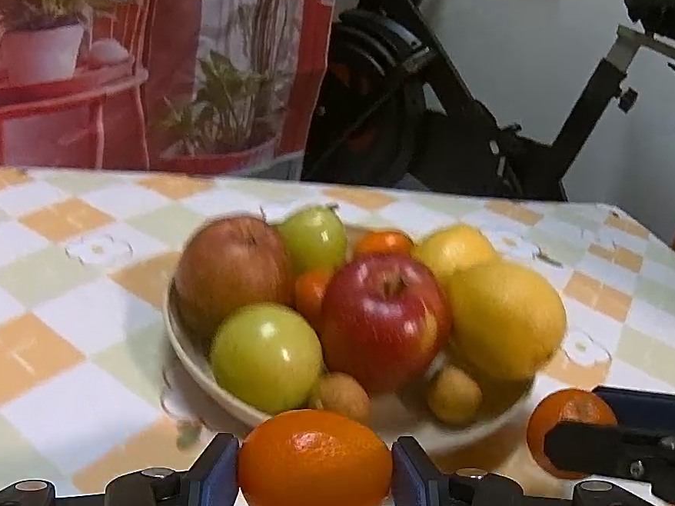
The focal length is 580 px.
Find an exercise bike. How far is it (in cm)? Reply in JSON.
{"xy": [377, 131], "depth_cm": 136.7}
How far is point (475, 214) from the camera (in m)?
0.514
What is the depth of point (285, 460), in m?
0.143
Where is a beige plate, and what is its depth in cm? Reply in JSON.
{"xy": [398, 415], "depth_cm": 27.2}
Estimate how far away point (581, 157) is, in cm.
135.3
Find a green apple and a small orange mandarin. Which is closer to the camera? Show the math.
Green apple: at (266, 356), depth ≈ 23.3 cm
Small orange mandarin: at (313, 471), depth ≈ 14.1 cm
Comparison: 14.1 < 23.3
Answer: small orange mandarin
